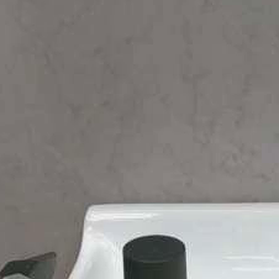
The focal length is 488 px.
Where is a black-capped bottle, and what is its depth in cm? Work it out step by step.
Position in the image: (156, 271)
Edges: (124, 271), (186, 269)
Span in the image = sqrt((186 - 124)^2 + (271 - 269)^2) = 62 px
Real span ≈ 3.2 cm
Depth = focal length * real span / span in the image = 488 * 3.2 / 62 = 25.2 cm
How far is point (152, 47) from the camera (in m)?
0.43
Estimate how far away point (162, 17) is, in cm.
42.5
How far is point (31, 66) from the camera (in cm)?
45.0
